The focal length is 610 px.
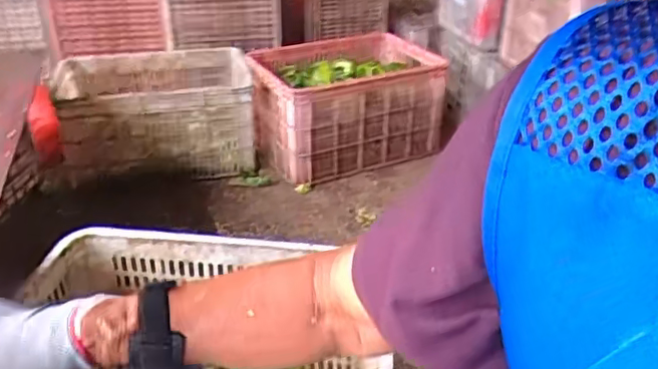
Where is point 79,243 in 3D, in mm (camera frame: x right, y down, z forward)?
(-392, 92, 965)

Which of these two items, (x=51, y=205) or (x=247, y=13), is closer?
(x=51, y=205)

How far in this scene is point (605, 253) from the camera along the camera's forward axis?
214 millimetres

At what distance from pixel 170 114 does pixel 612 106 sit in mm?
1415

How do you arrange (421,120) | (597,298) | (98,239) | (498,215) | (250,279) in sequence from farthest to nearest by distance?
1. (421,120)
2. (98,239)
3. (250,279)
4. (498,215)
5. (597,298)

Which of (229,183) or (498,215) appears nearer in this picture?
(498,215)

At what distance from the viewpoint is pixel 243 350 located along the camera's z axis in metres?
0.448

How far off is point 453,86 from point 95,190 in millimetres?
1088

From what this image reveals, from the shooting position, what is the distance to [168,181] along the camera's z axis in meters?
1.622

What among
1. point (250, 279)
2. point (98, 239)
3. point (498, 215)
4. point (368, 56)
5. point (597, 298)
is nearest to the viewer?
point (597, 298)

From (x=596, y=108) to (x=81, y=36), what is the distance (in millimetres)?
1731

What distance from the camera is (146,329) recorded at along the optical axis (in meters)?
0.428

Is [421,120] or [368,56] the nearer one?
[421,120]

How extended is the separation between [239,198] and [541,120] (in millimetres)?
1362

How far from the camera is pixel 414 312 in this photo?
0.324 meters

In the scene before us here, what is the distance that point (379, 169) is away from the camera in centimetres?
166.9

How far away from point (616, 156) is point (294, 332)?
291 mm

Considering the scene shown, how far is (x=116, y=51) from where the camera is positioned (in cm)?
173.1

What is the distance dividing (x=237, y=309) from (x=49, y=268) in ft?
1.880

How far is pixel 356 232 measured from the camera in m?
1.446

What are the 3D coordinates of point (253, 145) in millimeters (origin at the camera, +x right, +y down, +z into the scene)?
(-205, -105, 1662)

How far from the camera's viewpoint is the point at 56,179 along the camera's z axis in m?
1.544

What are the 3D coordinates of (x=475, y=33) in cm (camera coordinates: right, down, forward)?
(43.7, -44.8, 182.2)
